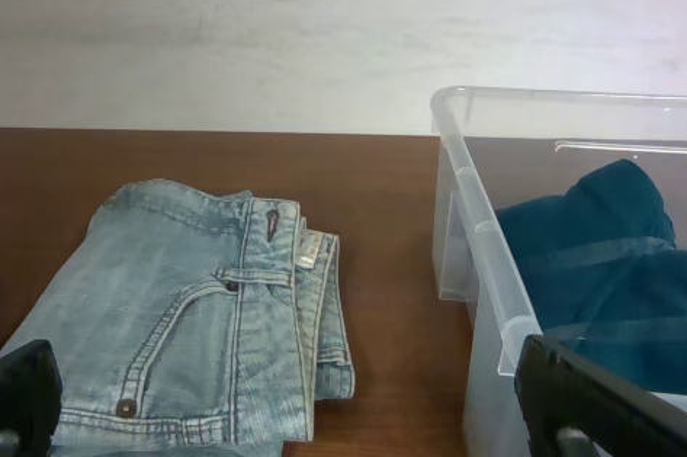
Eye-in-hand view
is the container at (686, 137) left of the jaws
No.
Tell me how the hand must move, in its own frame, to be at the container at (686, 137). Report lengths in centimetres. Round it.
right 29 / down 4 / forward 26
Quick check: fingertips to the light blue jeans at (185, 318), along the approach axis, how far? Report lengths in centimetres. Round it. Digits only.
16
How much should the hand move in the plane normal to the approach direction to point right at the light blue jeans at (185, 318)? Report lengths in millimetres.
left 66 / down 126
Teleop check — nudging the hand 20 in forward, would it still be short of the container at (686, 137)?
No.
